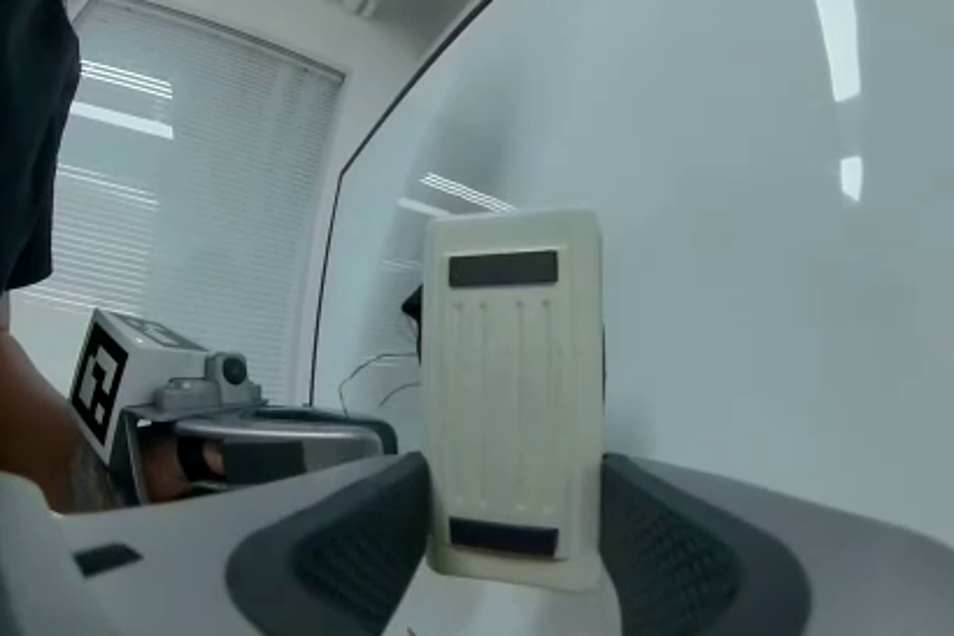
Input: What gripper opening do I need for the white rectangular plastic eraser at (515, 343)?
A: 83 millimeters
B: 48 millimeters
Output: B: 48 millimeters
Input: Depth to the white rectangular plastic eraser at (515, 343), please.
A: 93 millimeters
B: 46 millimeters
C: 186 millimeters
Output: A: 93 millimeters
